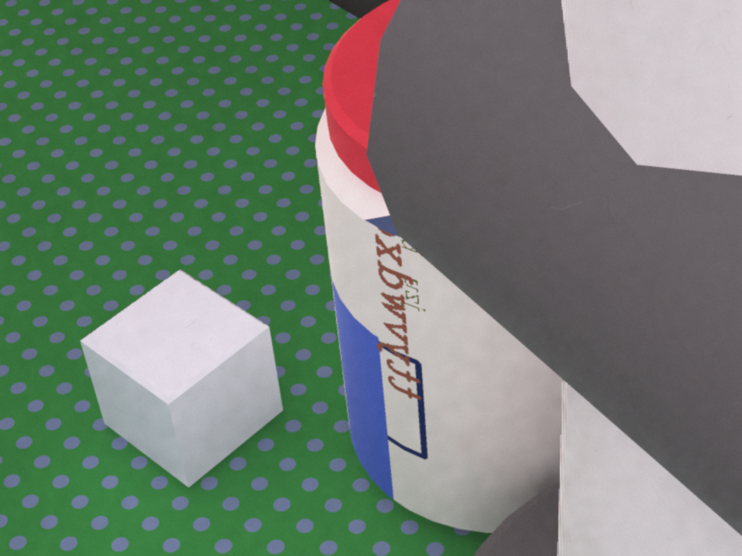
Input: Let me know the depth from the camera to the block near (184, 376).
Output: Measured from the camera, the block near (184, 376) is 398 millimetres away.
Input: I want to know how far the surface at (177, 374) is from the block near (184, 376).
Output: Measured in 3D, the distance from the surface at (177, 374) to the block near (184, 376) is 2 millimetres.
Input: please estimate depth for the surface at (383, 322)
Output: From the viewpoint of this photo, the surface at (383, 322) is 353 millimetres away.
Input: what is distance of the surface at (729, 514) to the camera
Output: Along the camera's viewing axis, the surface at (729, 514) is 209 millimetres out.
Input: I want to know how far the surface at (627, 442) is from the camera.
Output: Relative to the camera, the surface at (627, 442) sits at a depth of 241 millimetres.
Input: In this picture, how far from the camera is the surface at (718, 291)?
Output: The distance between the lens and the surface at (718, 291) is 188 millimetres.
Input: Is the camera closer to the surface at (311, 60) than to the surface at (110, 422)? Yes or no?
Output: no
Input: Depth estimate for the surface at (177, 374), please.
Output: The distance from the camera to the surface at (177, 374) is 398 millimetres.
